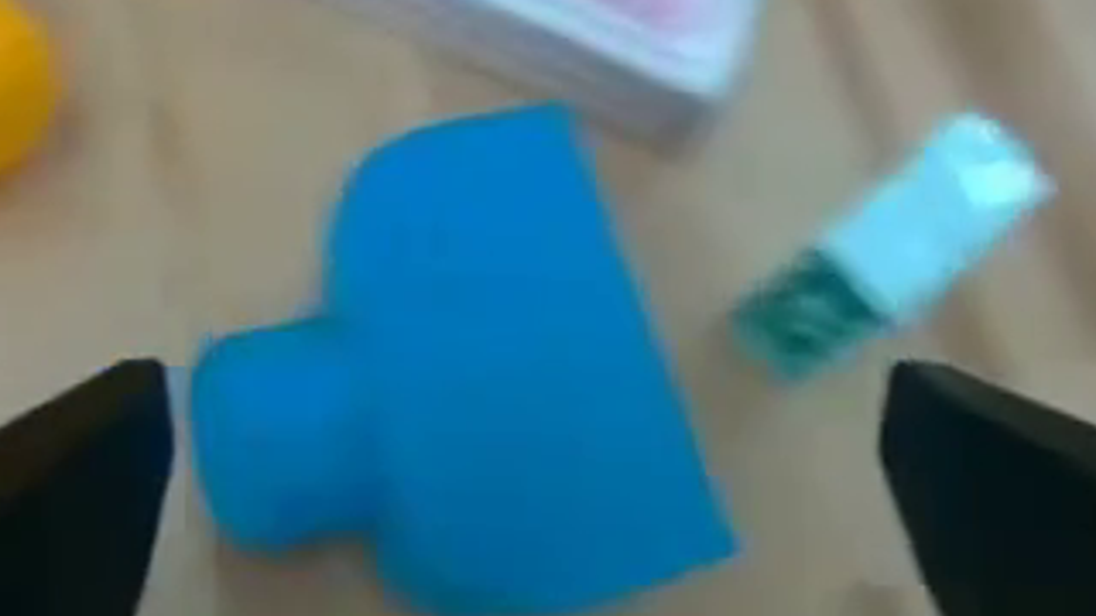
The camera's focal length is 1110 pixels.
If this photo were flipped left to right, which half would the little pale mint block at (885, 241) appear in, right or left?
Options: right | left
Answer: left
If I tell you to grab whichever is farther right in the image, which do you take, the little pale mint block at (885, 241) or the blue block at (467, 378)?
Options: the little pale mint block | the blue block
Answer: the little pale mint block
